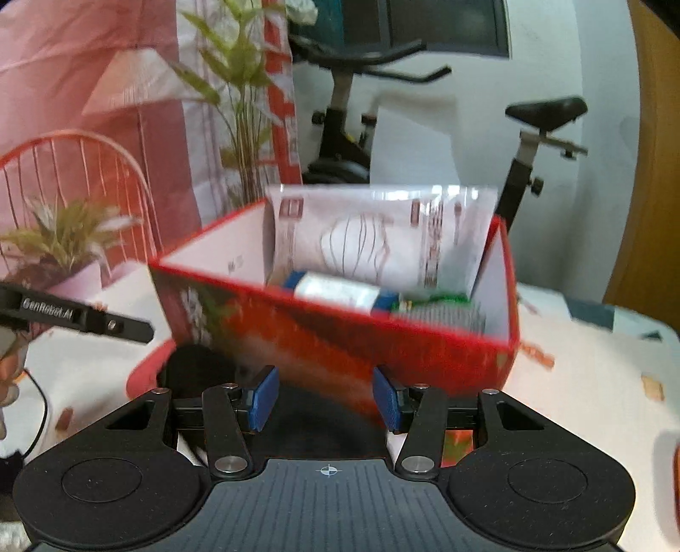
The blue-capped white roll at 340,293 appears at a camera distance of 33 cm.
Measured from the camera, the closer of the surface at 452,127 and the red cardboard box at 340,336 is the red cardboard box at 340,336.
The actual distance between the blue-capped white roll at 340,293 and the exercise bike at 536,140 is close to 72 cm.
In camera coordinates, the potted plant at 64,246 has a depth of 39 cm.
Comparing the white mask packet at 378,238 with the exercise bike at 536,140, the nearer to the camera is the white mask packet.
